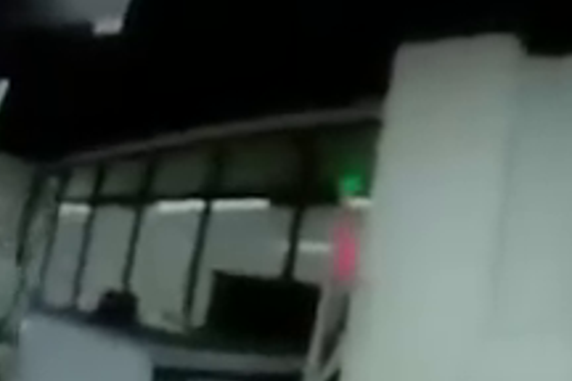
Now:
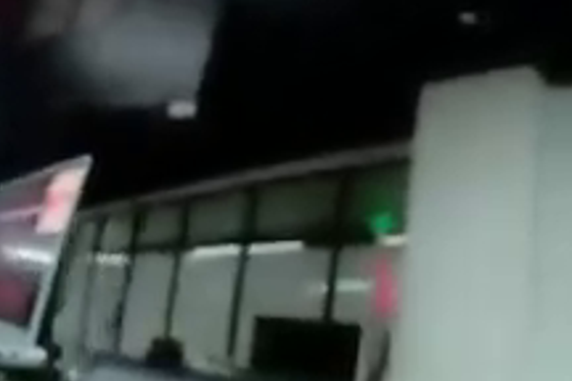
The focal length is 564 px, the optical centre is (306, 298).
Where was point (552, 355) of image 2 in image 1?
[516, 330]
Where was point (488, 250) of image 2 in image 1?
[456, 217]
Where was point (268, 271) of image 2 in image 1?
[230, 227]
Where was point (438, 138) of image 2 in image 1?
[411, 102]
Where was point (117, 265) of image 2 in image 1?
[79, 217]
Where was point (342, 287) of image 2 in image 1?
[304, 247]
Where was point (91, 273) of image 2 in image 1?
[53, 224]
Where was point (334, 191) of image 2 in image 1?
[302, 151]
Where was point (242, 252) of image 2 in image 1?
[205, 208]
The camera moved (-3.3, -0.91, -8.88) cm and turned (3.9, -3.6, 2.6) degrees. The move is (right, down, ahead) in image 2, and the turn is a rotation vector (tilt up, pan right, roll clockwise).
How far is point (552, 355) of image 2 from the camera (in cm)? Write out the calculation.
Match in image 1: (516, 330)
Lens distortion: too large to triangulate
Depth by eye: about 254.1 cm
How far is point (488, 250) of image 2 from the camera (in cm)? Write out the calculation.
Match in image 1: (456, 217)
Lens distortion: too large to triangulate
Depth by eye: about 268.5 cm
